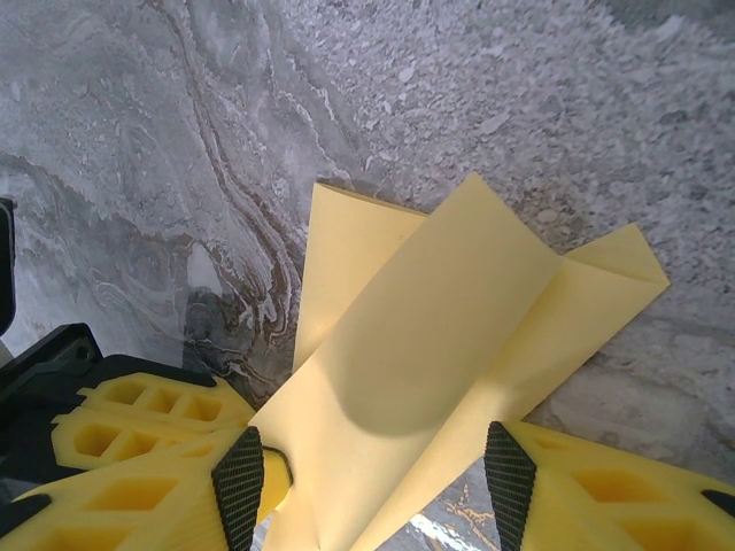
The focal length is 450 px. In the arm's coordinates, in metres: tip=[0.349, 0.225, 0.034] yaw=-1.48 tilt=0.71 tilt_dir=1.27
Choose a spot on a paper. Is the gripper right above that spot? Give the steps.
Paper: pixel (442, 321)
Where the gripper would land: (402, 424)
Gap right in the picture ≈ 0.008 m
Gap up in the picture ≈ 0.024 m
Picture right, in the arm's axes = (cos(yaw), sin(yaw)) = (cos(-1.48), sin(-1.48)) = (0.091, -0.996)
Picture up, in the arm's axes = (-sin(yaw), cos(yaw)) = (0.996, 0.091)
Move = gap right × picture right + gap up × picture up = 0.008 × (0.091, -0.996) + 0.024 × (0.996, 0.091) = (0.025, -0.006) m
New position = tip + move = (0.349, 0.225) + (0.025, -0.006) = (0.374, 0.219) m
Length of the move = √(0.025² + (-0.006)²) = 0.026 m
Lined up (within 0.02 m)? 0.026 ≥ 0.02, so no
